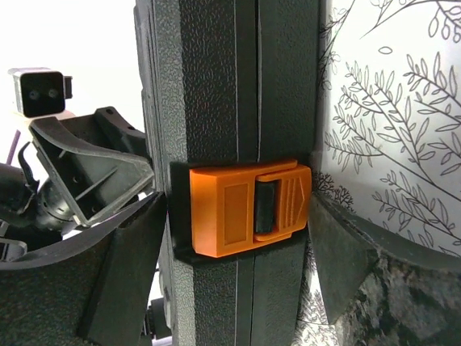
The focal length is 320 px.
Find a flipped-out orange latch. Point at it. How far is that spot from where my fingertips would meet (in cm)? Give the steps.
Where the fingertips would meet: at (235, 199), depth ≈ 14.9 cm
Flipped-out orange latch: at (222, 190), depth ≈ 11.7 cm
Forward = object depth − fingertip depth = 11.7 − 14.9 = -3.2 cm
Right of the fingertips ≈ -0.5 cm
Down from the fingertips ≈ -0.7 cm
Straight-line distance = √(forward² + right² + down²) = √((-3.2)² + (-0.5)² + (-0.7)²) = 3.3 cm
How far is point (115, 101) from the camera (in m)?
0.778
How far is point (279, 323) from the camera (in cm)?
16.3
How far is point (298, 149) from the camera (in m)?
0.135
